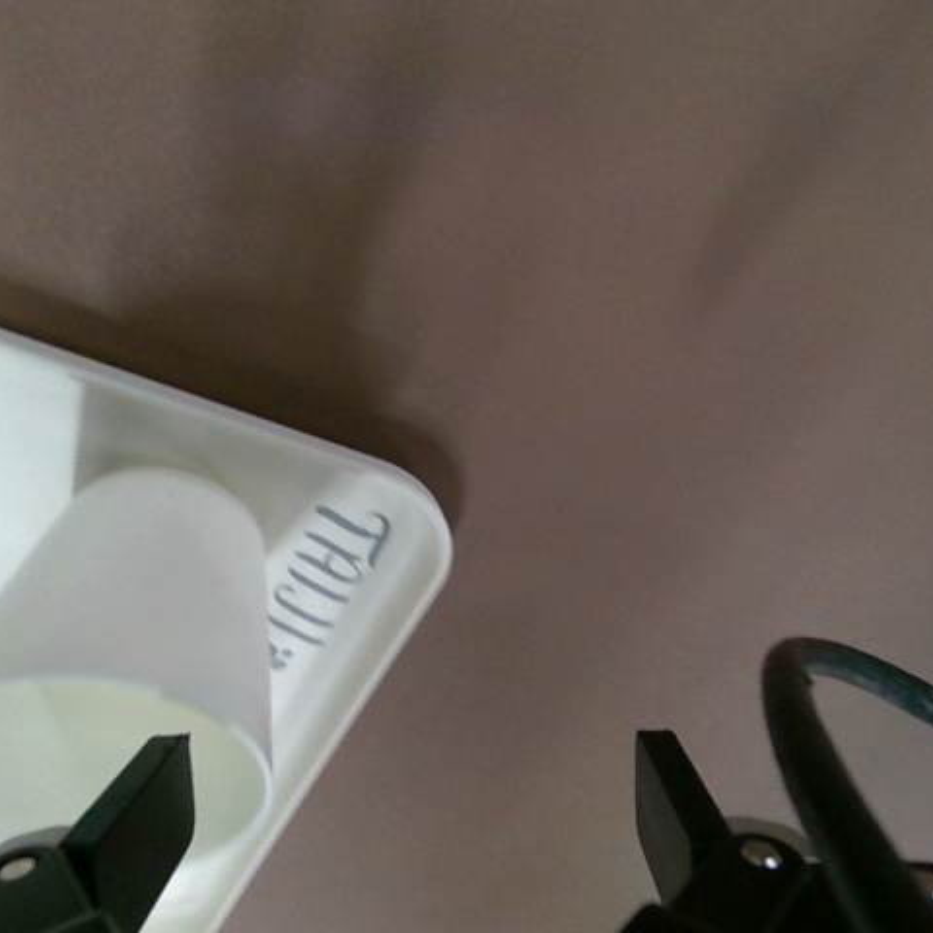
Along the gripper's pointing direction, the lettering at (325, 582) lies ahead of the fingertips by 8.2 cm.
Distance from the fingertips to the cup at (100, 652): 6.7 cm.
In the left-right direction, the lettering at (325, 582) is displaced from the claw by 3.3 cm to the left.
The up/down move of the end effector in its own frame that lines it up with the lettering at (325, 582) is 1.4 cm up.
